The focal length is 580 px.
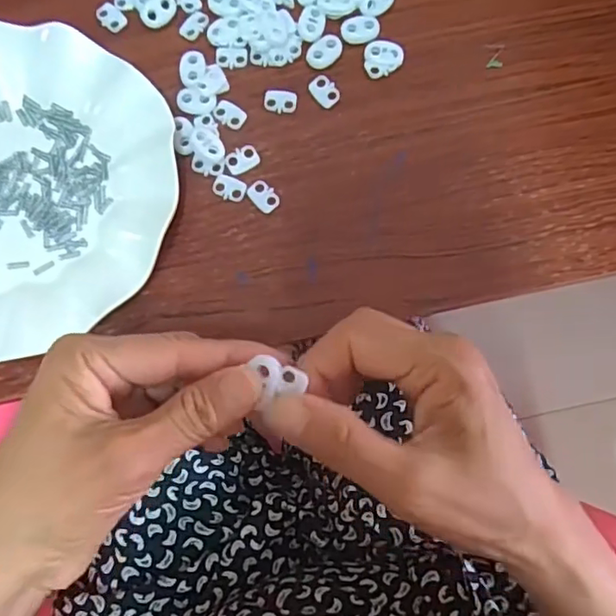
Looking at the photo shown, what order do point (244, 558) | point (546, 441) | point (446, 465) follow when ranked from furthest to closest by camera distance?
point (546, 441) > point (244, 558) > point (446, 465)

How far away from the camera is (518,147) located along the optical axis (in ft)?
1.096

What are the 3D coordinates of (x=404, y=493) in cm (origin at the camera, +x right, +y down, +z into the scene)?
(3.5, 6.6, 20.8)

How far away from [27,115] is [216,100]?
109 millimetres

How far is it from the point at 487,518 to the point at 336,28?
0.920 ft

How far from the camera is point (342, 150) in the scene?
0.335 meters

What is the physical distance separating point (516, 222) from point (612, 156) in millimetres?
70

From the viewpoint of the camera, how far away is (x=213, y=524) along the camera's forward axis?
417mm

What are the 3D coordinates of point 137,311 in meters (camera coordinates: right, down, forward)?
(-0.094, 0.002, 0.319)

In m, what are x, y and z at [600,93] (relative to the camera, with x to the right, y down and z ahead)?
(0.173, -0.126, 0.341)

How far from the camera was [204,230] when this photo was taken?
12.92 inches

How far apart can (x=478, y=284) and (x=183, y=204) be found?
171 millimetres

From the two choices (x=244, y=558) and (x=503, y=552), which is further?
(x=244, y=558)

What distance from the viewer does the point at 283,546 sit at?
1.333 feet

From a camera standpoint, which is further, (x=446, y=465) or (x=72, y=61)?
(x=72, y=61)

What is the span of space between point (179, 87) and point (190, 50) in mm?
24

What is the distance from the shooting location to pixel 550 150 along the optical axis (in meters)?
0.335

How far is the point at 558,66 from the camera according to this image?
0.343m

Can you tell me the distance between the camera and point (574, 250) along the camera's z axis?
0.324 metres

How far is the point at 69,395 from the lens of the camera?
210mm

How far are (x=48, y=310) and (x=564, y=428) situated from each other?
73.6cm

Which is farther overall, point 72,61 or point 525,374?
point 525,374

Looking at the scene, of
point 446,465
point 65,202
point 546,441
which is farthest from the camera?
point 546,441
